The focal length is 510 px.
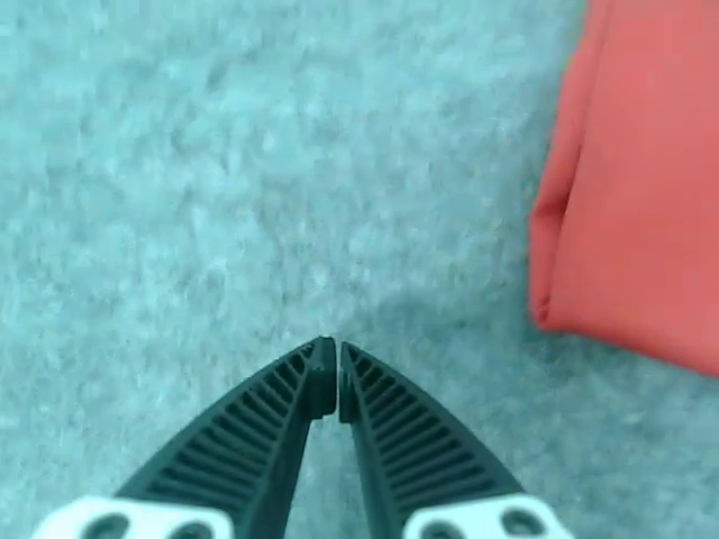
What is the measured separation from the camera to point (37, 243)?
0.176 metres

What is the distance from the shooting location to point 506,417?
0.157m

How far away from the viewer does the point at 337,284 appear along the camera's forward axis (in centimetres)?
17.0

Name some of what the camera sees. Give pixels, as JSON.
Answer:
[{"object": "folded red shirt", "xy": [640, 180]}]

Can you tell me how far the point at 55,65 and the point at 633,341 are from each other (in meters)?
0.228

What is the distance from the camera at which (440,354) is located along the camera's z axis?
162 millimetres

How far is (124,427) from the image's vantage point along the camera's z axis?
6.22 inches

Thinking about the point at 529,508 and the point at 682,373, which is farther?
the point at 682,373

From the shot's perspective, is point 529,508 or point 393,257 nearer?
point 529,508

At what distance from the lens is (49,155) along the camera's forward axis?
0.186m

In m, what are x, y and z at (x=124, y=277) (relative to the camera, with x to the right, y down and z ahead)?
(-0.084, 0.003, 0.172)

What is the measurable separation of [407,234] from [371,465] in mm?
96

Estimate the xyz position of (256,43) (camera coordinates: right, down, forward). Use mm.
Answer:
(-45, -89, 200)

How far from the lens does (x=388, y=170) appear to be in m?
0.181

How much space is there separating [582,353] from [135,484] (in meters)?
0.133

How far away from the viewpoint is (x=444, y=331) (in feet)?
0.539

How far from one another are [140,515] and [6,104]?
7.51 inches

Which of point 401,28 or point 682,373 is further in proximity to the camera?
point 401,28
